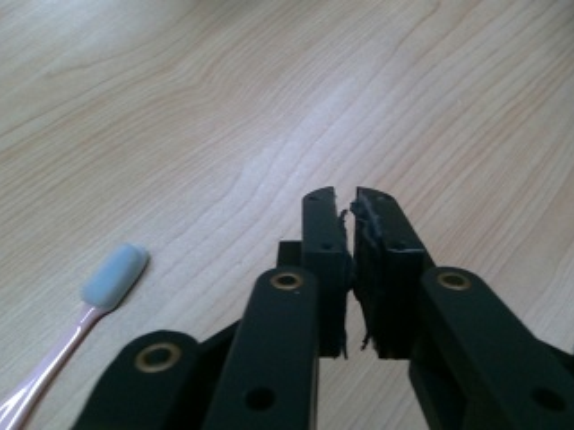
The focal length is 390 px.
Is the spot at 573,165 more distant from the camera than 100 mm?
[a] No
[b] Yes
b
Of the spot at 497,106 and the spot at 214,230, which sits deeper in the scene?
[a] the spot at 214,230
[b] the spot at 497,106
b
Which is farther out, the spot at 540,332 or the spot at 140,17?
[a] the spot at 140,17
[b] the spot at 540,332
a
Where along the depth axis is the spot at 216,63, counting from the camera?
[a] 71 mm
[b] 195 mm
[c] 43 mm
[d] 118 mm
b
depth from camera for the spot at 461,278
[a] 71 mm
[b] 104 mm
a
